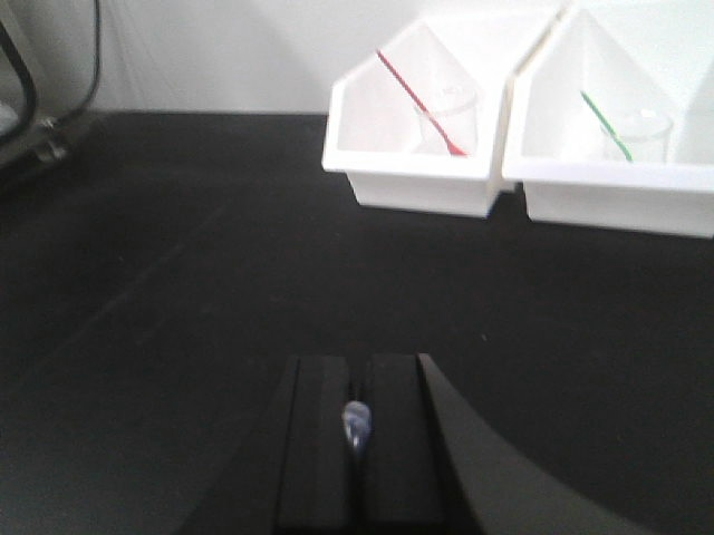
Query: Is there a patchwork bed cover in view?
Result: No
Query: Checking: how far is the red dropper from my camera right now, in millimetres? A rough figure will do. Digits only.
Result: 515
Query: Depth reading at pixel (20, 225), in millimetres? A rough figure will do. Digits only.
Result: 638
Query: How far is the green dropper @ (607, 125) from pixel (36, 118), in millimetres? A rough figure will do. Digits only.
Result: 738
